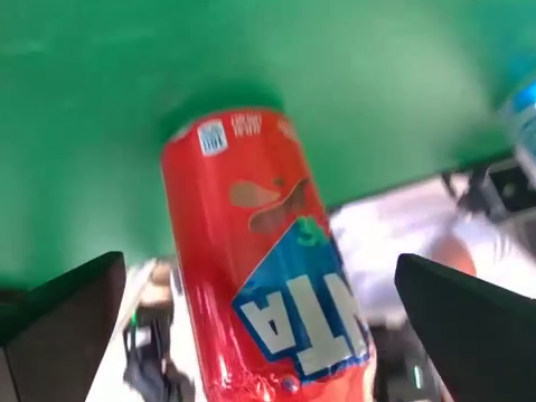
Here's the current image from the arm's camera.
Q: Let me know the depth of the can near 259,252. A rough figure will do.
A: 13 cm.
